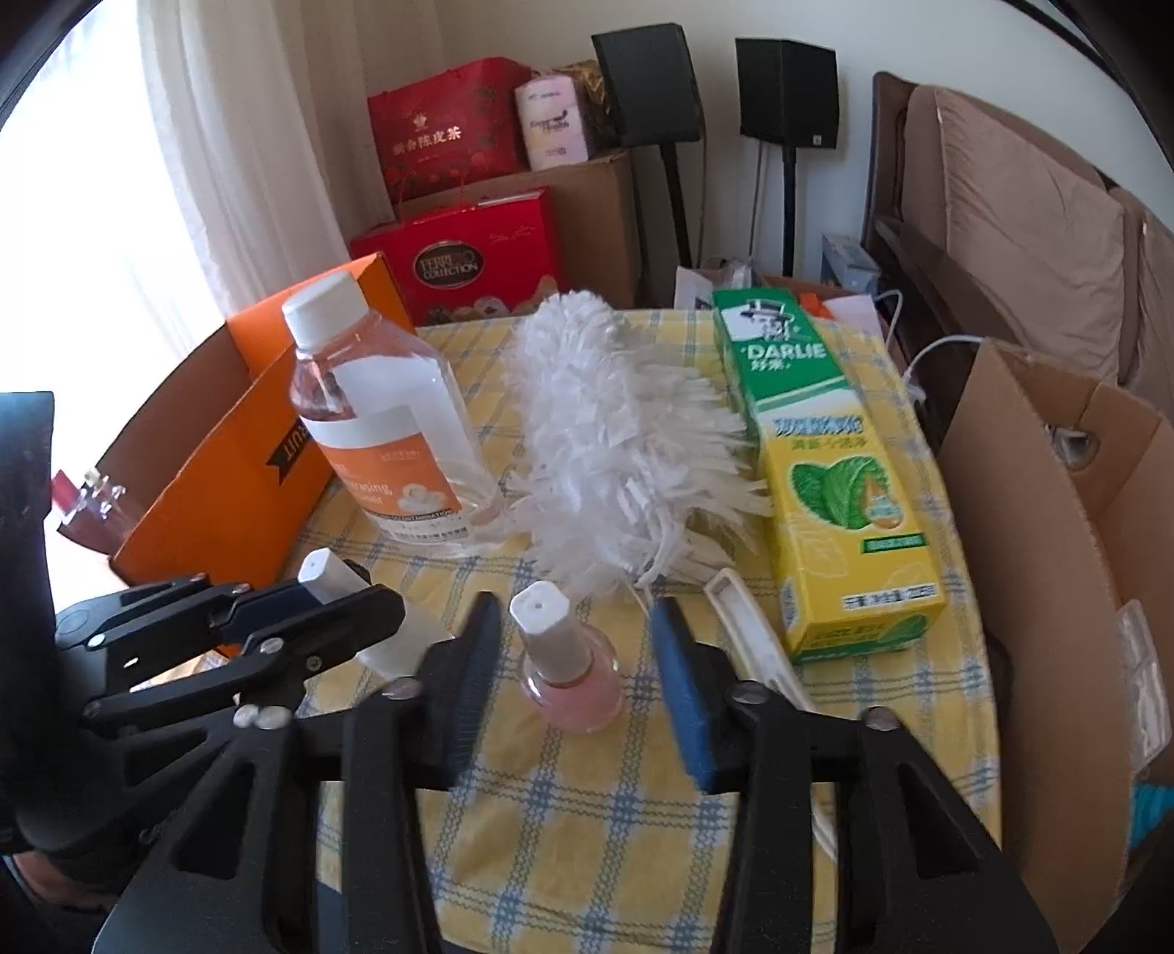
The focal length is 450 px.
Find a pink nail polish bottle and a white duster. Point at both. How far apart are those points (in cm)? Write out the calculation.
Pink nail polish bottle: at (569, 679), depth ≈ 11.8 cm
White duster: at (624, 456), depth ≈ 15.5 cm
Offset in the image plane ≈ 6.7 cm
Depth offset = 15.5 - 11.8 = 3.7 cm
Distance = √(offset in the image plane² + depth offset²) = √(6.7² + 3.7²) = 7.7 cm
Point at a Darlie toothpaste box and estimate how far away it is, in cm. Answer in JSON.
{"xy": [830, 470], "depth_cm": 15.5}
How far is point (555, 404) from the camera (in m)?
0.18
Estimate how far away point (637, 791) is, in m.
0.13
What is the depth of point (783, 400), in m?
0.19
